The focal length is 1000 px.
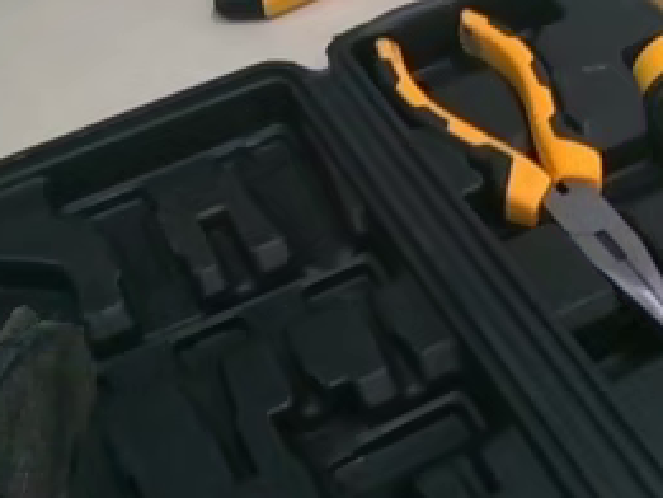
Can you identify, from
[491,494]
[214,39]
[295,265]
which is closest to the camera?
[491,494]

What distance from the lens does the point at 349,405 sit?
0.906ft

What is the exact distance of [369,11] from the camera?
41.7 cm

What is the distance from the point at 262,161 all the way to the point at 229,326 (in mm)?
65

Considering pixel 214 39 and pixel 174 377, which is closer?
pixel 174 377

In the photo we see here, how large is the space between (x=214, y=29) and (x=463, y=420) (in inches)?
8.67

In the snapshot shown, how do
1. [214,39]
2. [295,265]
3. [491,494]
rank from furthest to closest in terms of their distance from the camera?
[214,39] > [295,265] > [491,494]

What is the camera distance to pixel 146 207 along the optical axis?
0.337 m

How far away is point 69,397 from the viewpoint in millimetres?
99

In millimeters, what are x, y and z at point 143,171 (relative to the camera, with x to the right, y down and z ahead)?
(-65, -26, 347)

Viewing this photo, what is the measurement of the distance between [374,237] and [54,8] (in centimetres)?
21.3

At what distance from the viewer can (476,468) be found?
257 millimetres

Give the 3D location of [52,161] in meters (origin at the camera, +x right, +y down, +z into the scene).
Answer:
(-0.094, -0.029, 0.340)

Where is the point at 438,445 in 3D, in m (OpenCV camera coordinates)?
(0.029, 0.053, 0.266)

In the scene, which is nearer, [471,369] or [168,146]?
[471,369]

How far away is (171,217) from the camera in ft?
1.064

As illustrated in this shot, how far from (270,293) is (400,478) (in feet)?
0.247

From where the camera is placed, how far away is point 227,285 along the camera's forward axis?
309mm

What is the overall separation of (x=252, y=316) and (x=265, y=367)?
23mm

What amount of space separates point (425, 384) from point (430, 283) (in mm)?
30

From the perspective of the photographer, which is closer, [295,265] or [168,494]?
[168,494]

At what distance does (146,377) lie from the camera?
0.292 metres

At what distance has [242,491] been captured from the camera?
0.257 meters
